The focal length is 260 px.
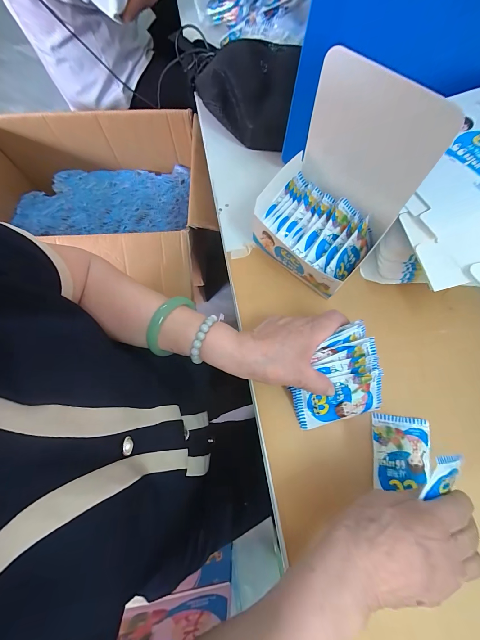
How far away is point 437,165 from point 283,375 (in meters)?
0.314

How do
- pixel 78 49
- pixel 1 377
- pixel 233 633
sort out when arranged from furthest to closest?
pixel 78 49 > pixel 233 633 > pixel 1 377

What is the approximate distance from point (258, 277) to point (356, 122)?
0.692 feet

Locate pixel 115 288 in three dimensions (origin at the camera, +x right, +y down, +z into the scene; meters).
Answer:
(-0.146, -0.037, 0.309)

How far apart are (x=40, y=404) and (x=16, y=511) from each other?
0.208 ft

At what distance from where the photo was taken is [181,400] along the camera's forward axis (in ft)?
1.206

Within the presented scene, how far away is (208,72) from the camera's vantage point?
437 millimetres

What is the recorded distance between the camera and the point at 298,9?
455mm

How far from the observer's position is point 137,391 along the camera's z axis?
11.27 inches

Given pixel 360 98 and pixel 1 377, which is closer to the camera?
pixel 1 377

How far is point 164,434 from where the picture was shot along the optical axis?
0.313m

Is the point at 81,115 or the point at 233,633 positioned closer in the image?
the point at 233,633

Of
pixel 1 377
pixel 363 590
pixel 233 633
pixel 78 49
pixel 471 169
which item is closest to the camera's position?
pixel 1 377

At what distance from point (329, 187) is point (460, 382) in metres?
0.313

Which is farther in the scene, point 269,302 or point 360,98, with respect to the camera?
point 269,302

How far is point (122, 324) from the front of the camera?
29.8 cm

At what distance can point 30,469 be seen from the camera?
17.4 centimetres

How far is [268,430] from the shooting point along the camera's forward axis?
34.5 cm

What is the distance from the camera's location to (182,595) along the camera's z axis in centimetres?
60.6

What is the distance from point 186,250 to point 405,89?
0.415 meters

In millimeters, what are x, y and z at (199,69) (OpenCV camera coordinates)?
(-71, -436, 460)

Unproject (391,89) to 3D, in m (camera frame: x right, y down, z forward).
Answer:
(0.128, -0.195, 0.224)

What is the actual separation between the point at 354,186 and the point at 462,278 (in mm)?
163
